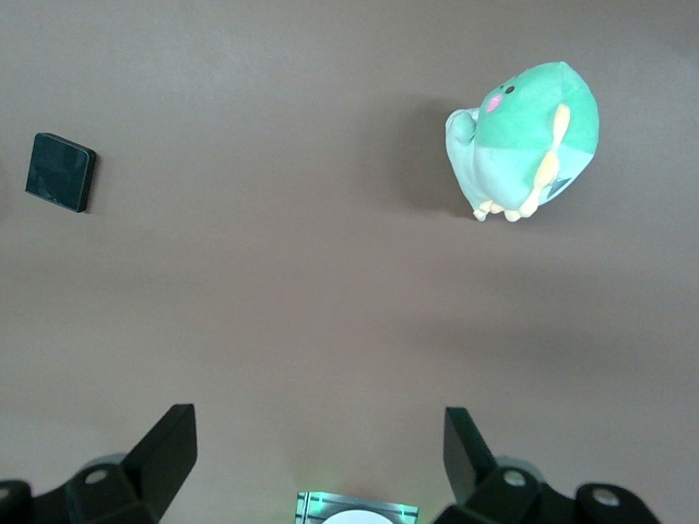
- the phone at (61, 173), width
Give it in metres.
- about 0.079 m
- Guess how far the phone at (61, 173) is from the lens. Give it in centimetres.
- about 54.0 cm
